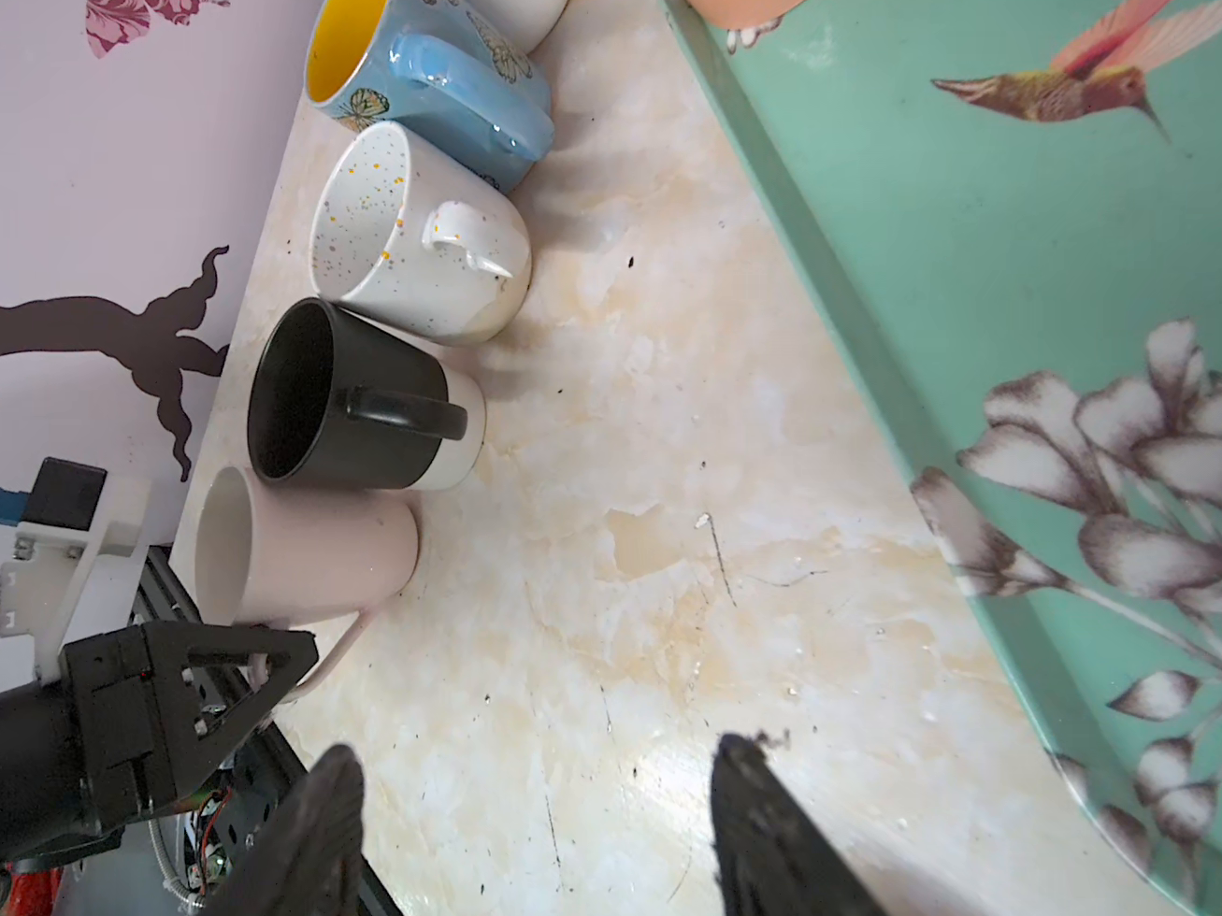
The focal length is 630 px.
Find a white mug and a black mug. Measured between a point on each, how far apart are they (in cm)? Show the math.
White mug: at (417, 245), depth ≈ 28.9 cm
Black mug: at (361, 416), depth ≈ 27.9 cm
Offset across the image ≈ 7.7 cm
Depth offset = 28.9 - 27.9 = 1.0 cm
Total distance = sqrt(offset across the image^2 + depth offset^2) = sqrt(7.7^2 + 1.0^2) = 7.8 cm
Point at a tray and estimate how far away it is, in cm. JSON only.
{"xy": [1189, 509], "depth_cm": 15.9}
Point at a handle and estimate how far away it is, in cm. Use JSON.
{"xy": [429, 62], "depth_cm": 28.1}
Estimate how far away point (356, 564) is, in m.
0.347
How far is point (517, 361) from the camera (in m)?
0.351
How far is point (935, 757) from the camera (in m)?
0.188
